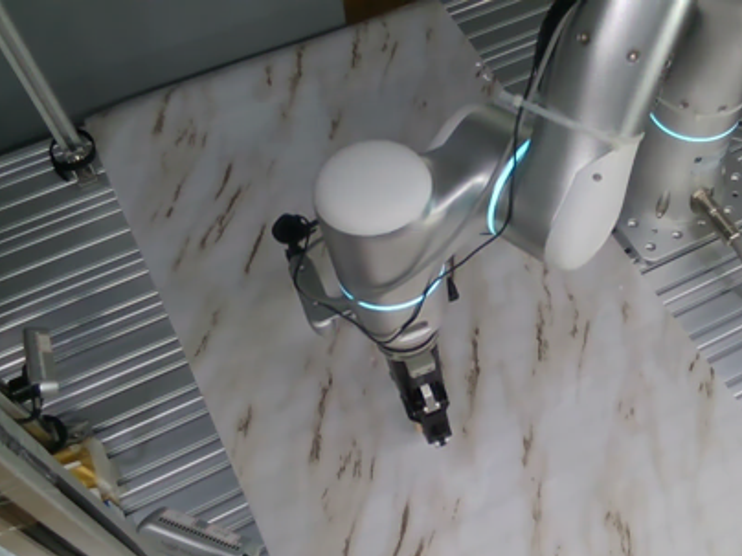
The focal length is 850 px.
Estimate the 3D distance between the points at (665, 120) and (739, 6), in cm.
20.3
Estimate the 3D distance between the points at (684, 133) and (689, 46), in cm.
12.5
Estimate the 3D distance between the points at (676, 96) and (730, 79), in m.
0.068
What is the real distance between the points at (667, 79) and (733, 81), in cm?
8.0
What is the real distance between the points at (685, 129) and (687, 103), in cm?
4.3
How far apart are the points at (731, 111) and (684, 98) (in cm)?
6.9
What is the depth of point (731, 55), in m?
0.970
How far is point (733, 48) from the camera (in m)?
0.961
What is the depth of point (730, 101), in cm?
103.9
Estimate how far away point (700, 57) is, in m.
0.987
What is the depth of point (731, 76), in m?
0.998
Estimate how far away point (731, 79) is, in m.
1.004
